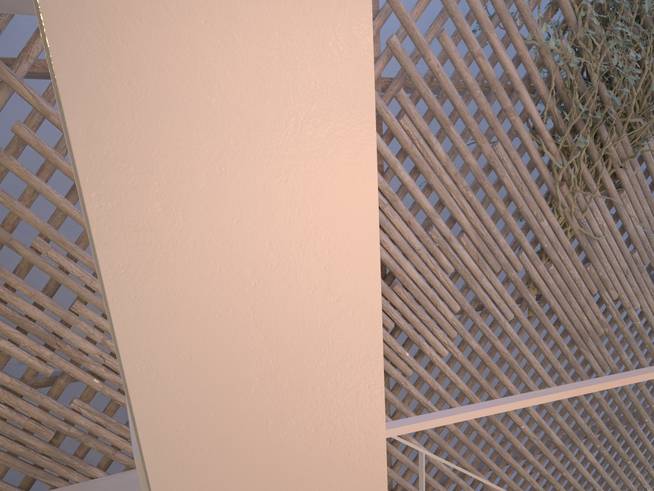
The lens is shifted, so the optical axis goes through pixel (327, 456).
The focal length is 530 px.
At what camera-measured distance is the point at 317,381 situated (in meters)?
0.31

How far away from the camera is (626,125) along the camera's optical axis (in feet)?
6.92

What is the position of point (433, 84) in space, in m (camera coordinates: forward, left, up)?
(1.83, -0.37, 1.30)

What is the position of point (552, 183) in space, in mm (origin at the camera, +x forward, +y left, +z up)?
(2080, -891, 1081)

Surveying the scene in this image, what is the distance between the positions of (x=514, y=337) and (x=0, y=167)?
1.88m

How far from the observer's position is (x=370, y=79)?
0.26m

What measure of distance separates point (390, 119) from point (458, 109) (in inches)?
11.2

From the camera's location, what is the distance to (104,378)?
154cm

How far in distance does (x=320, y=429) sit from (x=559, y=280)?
2310mm

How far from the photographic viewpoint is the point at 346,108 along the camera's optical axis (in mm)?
265

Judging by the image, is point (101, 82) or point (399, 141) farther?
point (399, 141)

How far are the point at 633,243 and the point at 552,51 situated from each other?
0.88 m

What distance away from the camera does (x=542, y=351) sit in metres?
2.38

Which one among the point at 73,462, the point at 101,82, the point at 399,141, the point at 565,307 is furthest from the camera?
the point at 565,307

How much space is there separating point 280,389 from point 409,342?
6.08 ft

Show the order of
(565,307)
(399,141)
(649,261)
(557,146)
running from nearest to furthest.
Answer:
(399,141) < (557,146) < (565,307) < (649,261)

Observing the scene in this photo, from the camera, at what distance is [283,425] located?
31 cm

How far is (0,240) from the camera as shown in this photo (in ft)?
4.35

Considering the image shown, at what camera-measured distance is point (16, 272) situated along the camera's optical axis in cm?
141

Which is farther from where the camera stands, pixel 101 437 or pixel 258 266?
pixel 101 437

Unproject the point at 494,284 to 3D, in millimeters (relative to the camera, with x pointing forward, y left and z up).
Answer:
(2113, -671, 692)

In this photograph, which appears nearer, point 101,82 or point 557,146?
point 101,82

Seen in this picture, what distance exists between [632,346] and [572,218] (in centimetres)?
83
